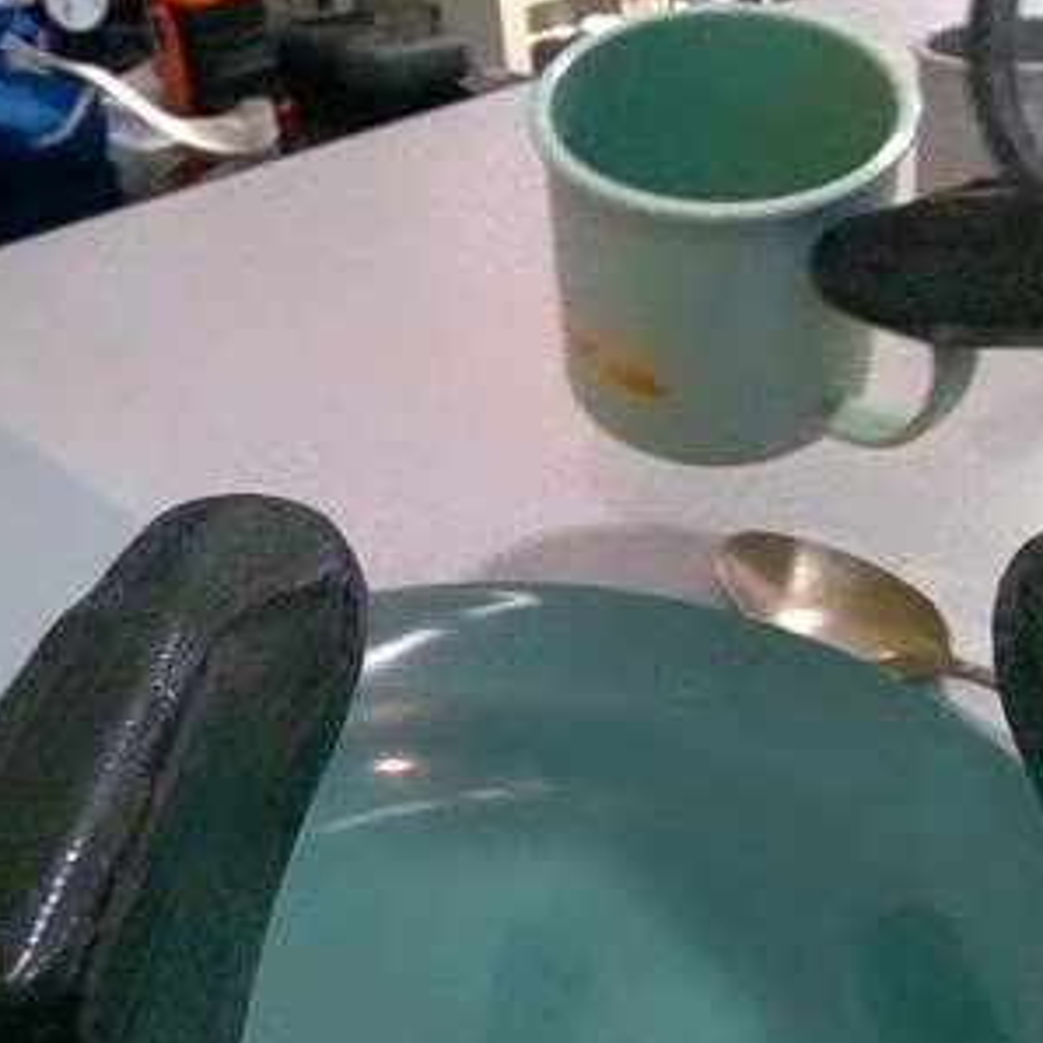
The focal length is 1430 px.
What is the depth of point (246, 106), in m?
0.82
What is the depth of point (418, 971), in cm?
24.4
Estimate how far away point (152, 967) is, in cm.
6.5
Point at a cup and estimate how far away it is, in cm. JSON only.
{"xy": [719, 134], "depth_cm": 34.2}
